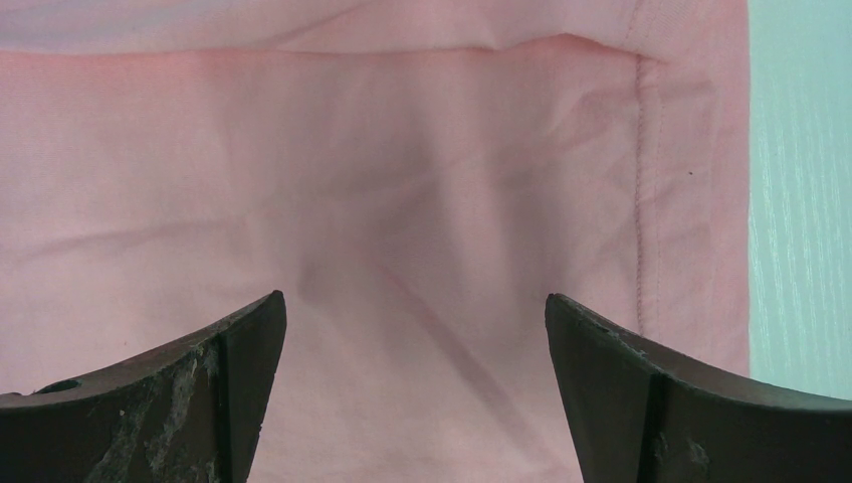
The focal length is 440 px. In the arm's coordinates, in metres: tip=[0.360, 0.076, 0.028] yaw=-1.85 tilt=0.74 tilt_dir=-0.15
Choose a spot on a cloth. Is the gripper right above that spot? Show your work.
Cloth: pixel (418, 161)
Where the gripper would land: (419, 295)
Error right in the picture ≈ 0.000 m
Error up in the picture ≈ 0.049 m
Picture right, in the arm's axes = (cos(yaw), sin(yaw)) = (cos(-1.85), sin(-1.85)) = (-0.276, -0.961)
Picture up, in the arm's axes = (-sin(yaw), cos(yaw)) = (0.961, -0.276)
Move = error right * picture right + error up * picture up = 0.000 * (-0.276, -0.961) + 0.049 * (0.961, -0.276) = (0.047, -0.014) m
Target = tip + move = (0.360, 0.076) + (0.047, -0.014) = (0.407, 0.062) m
Distance to move = sqrt(0.047^2 + (-0.014)^2) = 0.049 m
Lined up (within 0.02 m)? 0.049 >= 0.02, so no
